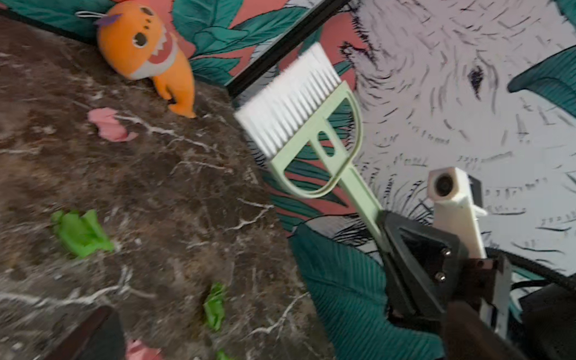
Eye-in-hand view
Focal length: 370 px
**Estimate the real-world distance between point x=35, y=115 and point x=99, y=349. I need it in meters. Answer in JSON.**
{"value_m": 0.470}

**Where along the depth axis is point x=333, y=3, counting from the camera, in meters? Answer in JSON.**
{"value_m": 0.809}

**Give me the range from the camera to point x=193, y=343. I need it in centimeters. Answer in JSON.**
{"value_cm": 51.2}

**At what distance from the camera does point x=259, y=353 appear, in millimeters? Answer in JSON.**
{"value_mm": 600}

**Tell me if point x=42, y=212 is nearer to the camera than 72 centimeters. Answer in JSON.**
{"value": true}

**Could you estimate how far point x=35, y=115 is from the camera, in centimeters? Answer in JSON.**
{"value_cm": 45.5}

